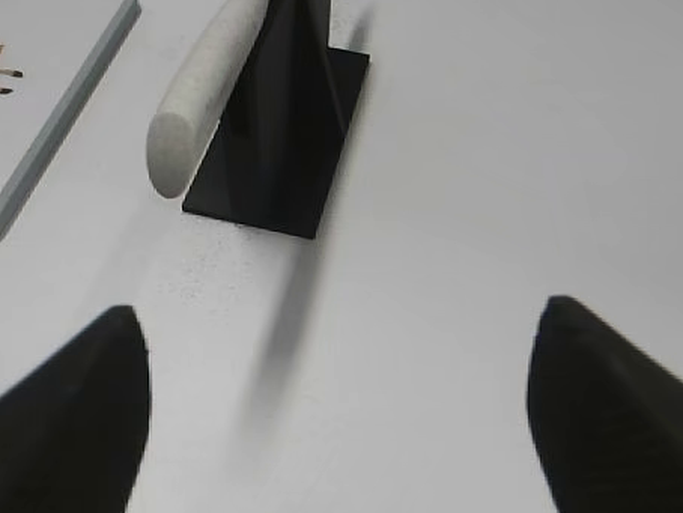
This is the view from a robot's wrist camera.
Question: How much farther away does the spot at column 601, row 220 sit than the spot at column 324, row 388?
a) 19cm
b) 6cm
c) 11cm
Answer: b

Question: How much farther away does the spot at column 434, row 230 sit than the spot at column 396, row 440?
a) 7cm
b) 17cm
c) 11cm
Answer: a

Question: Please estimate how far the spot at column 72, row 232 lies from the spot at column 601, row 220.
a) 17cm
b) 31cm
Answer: b

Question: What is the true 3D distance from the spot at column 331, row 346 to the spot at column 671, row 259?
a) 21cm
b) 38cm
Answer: a

